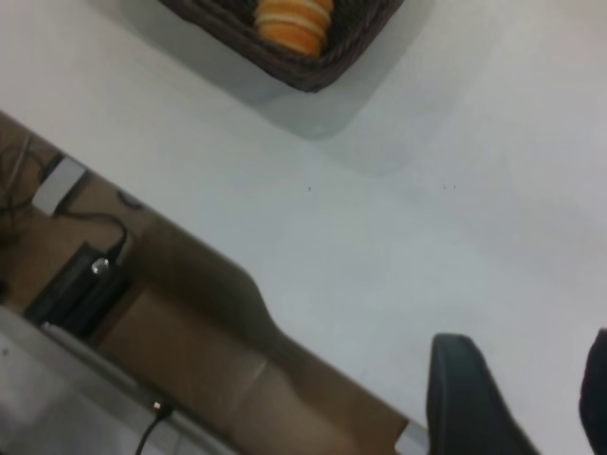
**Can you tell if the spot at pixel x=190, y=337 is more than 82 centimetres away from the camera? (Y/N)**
Y

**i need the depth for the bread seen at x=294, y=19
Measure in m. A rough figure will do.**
The depth is 0.45 metres.

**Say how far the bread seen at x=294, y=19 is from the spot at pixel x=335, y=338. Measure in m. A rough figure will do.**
Somewhere around 0.25 metres.

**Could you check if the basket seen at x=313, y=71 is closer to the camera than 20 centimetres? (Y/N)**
N

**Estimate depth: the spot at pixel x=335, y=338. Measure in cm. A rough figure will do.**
Roughly 43 centimetres.

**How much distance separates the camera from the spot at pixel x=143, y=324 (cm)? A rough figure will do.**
I'd estimate 122 centimetres.

